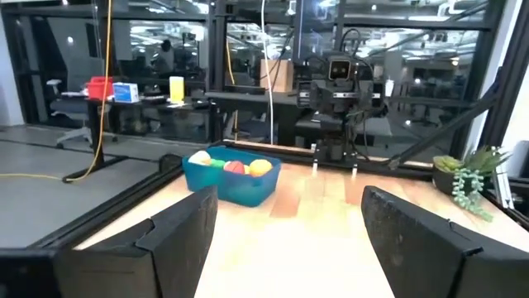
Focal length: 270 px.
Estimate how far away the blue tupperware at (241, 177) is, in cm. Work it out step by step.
Physical size ≈ 19.4 cm
Endpoints: (183, 162), (275, 186)
Apparent size = √((275 - 183)² + (186 - 162)²) = 95 px
Depth = focal length × physical size / apparent size = 270 × 19.4 / 95 = 55.1 cm
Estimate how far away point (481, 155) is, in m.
0.60
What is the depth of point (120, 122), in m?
3.74
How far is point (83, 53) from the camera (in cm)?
338.9
